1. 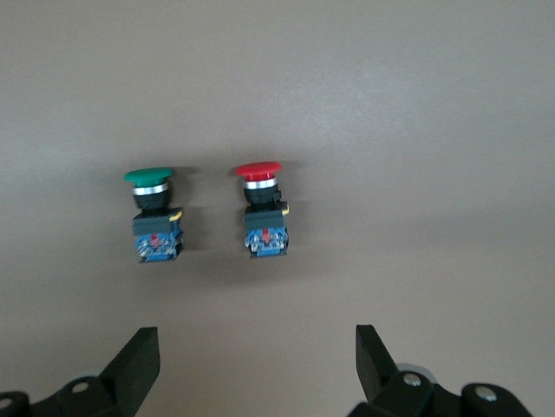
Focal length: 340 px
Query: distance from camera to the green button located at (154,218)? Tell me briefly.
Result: Depth: 290 millimetres.
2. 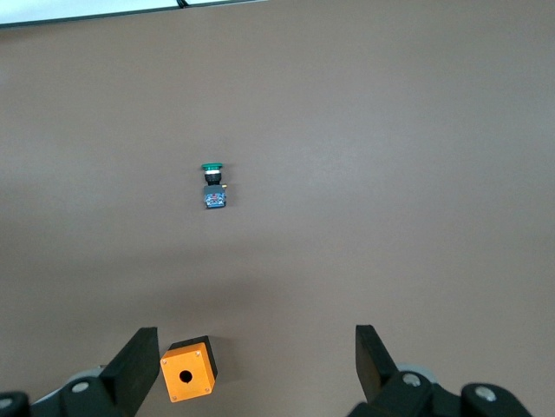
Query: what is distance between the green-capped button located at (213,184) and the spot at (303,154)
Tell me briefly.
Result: About 173 millimetres, straight-line.
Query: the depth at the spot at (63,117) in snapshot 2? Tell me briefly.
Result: 613 millimetres.
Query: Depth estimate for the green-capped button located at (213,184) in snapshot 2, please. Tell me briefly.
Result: Looks like 597 millimetres.
